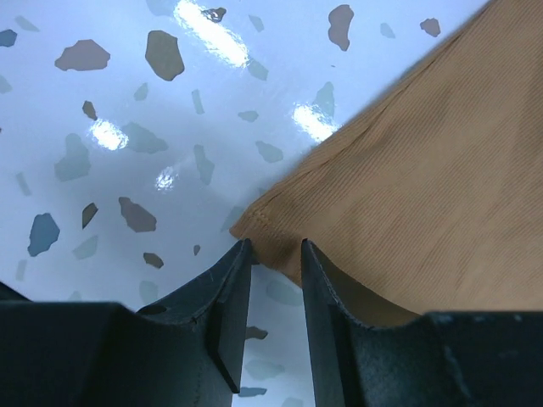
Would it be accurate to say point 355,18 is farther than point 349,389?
Yes

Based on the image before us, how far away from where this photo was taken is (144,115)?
0.149 m

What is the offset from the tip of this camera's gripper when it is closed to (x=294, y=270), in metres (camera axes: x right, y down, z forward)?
(0.010, 0.013, 0.016)

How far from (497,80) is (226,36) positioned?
132mm

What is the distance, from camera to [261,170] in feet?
0.519

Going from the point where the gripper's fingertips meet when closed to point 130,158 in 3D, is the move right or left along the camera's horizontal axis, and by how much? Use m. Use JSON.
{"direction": "left", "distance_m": 0.066}

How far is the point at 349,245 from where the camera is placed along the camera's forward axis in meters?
0.164

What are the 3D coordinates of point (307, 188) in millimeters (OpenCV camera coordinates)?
(14, -9, 157)

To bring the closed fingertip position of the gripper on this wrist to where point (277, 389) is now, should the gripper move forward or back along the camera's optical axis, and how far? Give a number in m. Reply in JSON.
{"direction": "forward", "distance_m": 0.030}

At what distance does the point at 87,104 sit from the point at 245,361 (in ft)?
0.478

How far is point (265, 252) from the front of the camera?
162mm

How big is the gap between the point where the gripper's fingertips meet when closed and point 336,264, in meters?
0.035

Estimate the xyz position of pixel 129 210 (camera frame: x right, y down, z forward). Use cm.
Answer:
(-6.9, 0.1, 15.5)

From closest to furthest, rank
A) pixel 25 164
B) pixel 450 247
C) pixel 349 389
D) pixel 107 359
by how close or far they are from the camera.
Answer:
pixel 107 359
pixel 349 389
pixel 25 164
pixel 450 247

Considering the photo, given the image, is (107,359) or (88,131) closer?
(107,359)

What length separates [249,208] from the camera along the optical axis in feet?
0.519

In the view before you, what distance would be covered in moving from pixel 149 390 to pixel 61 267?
141mm

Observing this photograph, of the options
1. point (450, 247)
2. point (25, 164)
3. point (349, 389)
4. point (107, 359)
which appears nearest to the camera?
point (107, 359)

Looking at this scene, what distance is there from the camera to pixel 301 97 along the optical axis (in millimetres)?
154

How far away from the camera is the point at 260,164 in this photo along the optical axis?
6.20 inches

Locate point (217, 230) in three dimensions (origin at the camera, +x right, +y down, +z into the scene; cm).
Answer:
(-2.9, 1.0, 16.1)

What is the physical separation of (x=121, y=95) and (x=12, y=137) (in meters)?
0.051

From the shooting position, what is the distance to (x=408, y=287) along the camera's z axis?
16.9 centimetres

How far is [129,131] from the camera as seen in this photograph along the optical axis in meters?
0.149

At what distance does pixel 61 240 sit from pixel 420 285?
0.578 ft

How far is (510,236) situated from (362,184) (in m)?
0.085
